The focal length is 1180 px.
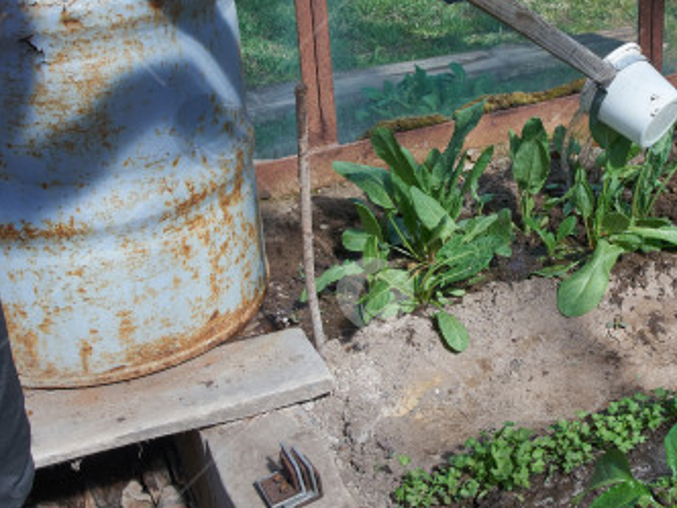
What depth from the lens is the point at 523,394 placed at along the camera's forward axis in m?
2.44

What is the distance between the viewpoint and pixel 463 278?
8.95ft

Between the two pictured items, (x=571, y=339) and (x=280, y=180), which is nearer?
(x=571, y=339)

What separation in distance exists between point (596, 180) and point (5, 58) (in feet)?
5.16

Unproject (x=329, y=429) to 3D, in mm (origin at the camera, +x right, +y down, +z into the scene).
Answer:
(-14, 346, 2391)

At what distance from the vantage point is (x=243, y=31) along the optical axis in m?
3.13

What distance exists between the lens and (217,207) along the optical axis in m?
2.40

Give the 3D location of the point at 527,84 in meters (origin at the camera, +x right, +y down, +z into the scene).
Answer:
(0.57, -0.51, 3.51)

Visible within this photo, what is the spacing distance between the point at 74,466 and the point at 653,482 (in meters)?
1.24

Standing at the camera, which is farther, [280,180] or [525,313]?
[280,180]

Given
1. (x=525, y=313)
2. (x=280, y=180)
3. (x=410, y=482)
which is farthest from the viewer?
(x=280, y=180)

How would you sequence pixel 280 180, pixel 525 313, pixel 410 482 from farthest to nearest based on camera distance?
1. pixel 280 180
2. pixel 525 313
3. pixel 410 482

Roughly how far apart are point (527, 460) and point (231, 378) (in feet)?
2.03

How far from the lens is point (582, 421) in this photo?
89.1 inches

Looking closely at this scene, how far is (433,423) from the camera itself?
239cm

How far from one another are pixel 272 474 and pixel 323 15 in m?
1.36

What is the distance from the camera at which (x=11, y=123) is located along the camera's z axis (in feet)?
7.10

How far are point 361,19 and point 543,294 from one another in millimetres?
1002

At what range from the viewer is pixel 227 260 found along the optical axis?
2475mm

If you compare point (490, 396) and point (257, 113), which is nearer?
point (490, 396)

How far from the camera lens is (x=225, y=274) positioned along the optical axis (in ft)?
8.14

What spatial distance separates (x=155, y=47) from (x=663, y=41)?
1952mm

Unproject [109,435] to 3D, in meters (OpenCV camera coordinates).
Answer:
(-0.42, 0.33, 2.29)
